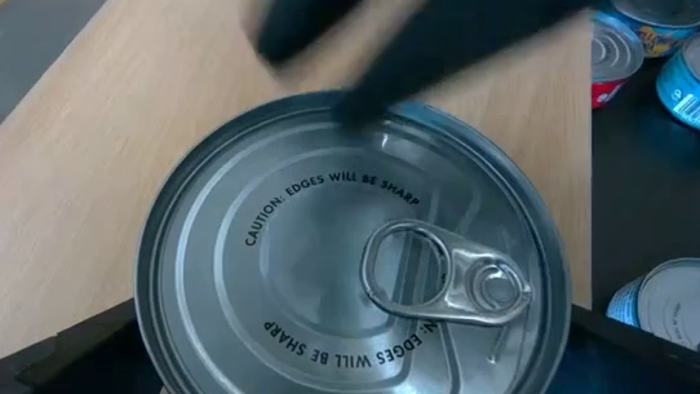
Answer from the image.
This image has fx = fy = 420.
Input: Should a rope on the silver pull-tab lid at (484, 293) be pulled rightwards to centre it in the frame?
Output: No
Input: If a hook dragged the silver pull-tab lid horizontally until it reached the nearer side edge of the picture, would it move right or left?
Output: Right
